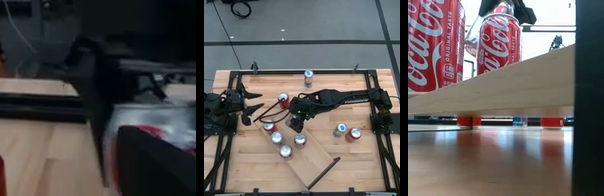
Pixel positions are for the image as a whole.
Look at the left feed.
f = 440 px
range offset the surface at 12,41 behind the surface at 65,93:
254cm
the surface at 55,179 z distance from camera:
64cm
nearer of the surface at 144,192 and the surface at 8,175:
the surface at 144,192
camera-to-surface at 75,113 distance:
80cm
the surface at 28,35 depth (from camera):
342cm
